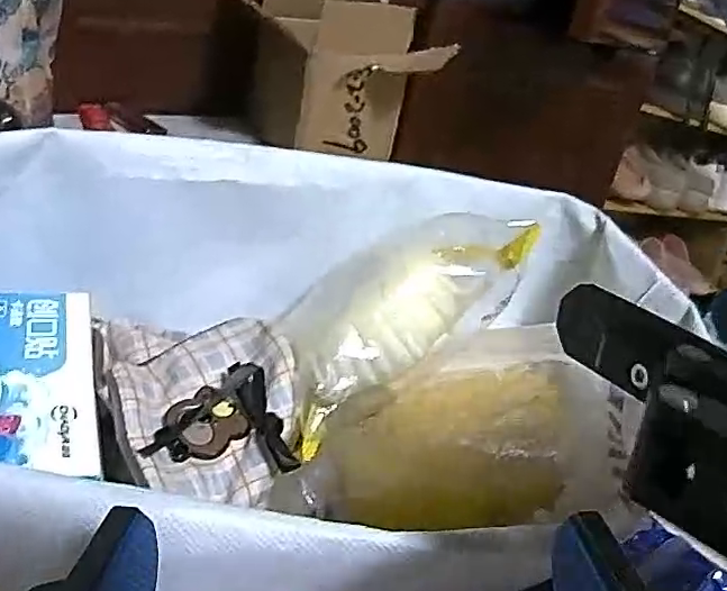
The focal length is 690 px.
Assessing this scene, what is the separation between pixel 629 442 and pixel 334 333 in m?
0.10

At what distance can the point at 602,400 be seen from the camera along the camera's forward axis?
0.22 metres

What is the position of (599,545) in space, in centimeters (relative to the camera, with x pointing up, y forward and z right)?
(-3.8, 9.6, 3.6)

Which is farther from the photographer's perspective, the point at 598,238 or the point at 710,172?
the point at 710,172

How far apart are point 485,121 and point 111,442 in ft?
2.18

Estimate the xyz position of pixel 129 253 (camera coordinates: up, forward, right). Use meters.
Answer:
(0.017, 0.254, -0.089)

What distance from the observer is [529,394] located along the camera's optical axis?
229 mm

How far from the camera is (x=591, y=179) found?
92.2 centimetres

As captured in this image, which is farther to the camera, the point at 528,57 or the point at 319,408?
the point at 528,57

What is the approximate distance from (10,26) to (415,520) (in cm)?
38.7

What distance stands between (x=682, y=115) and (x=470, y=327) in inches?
42.08

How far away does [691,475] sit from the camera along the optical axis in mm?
93

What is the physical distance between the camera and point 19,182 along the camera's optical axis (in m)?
0.23

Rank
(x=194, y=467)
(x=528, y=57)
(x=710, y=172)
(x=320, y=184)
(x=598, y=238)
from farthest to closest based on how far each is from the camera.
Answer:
(x=710, y=172), (x=528, y=57), (x=598, y=238), (x=320, y=184), (x=194, y=467)

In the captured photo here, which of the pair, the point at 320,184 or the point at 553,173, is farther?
the point at 553,173

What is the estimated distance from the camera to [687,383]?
11.6 centimetres

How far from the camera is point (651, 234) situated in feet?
4.67

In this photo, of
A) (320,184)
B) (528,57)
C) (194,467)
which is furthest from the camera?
(528,57)

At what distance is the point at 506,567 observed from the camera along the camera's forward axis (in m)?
0.17

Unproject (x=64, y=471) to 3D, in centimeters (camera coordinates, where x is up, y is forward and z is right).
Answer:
(-4.5, 16.6, -7.9)

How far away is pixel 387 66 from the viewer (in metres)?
0.51

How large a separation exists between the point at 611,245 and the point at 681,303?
0.168 feet

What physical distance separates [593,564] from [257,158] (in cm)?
20.3
